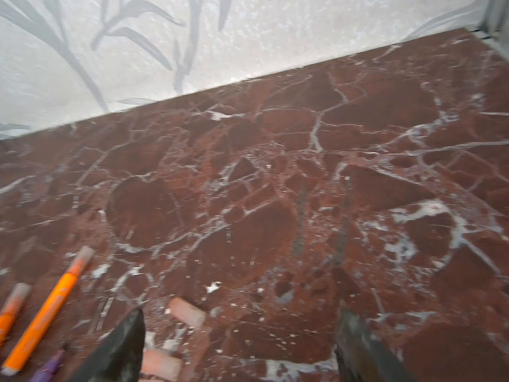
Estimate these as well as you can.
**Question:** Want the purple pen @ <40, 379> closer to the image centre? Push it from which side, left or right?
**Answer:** left

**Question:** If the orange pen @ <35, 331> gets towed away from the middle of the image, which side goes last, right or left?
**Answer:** right

